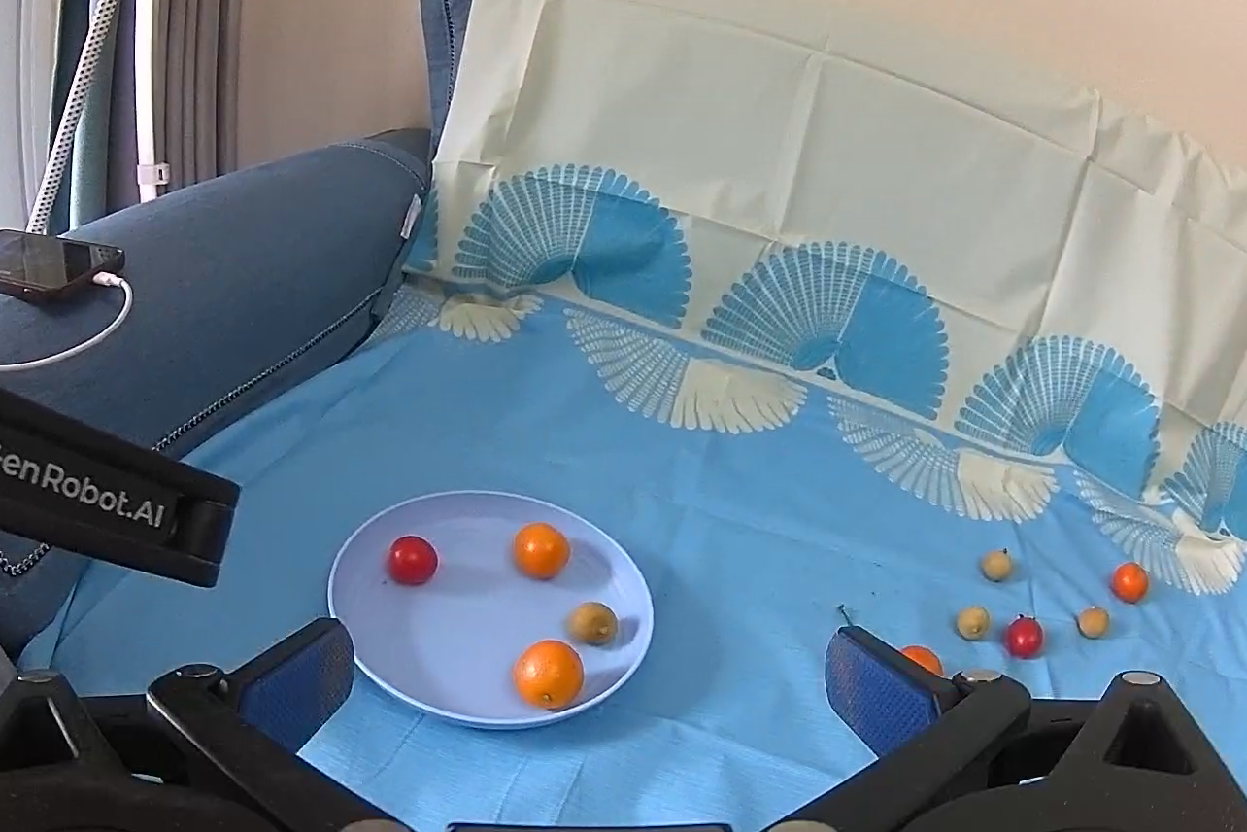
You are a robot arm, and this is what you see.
Tell me how wide the pale blue plate at (444,672) is. In millimeters, please.
Answer:
191
How long would a straight line from the pale blue plate at (444,672) to the brownish fruit at (591,623) be? In millimeters, please.
Answer:
91
What's the length of the vector from the red fruit at (412,560) to the phone at (31,263)? In millimeters, please.
Answer:
331
Estimate the camera's range to the red fruit at (412,560). In millimeters, please.
Answer:
432
